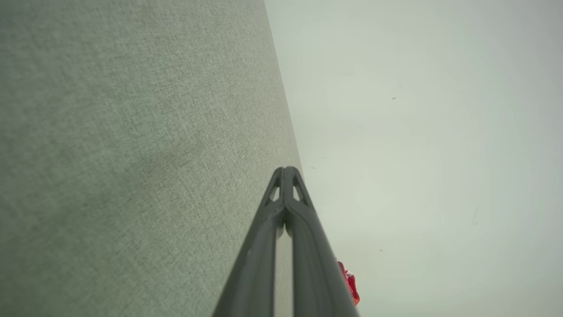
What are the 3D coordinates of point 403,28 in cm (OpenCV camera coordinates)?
(25.0, -24.7, 41.7)

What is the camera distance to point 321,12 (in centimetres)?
43.0

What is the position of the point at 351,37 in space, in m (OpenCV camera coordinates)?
(0.149, -0.236, 0.436)

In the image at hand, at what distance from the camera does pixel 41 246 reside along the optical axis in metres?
0.078

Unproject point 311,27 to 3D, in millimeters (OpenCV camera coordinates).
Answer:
(68, -259, 444)

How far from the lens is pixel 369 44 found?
1.429 ft

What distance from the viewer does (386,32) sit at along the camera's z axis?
1.390 feet

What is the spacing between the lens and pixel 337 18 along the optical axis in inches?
16.82

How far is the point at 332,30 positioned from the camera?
17.24 inches

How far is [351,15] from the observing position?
1.378ft

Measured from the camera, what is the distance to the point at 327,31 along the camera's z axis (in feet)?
1.445

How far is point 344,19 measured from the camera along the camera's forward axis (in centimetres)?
42.5
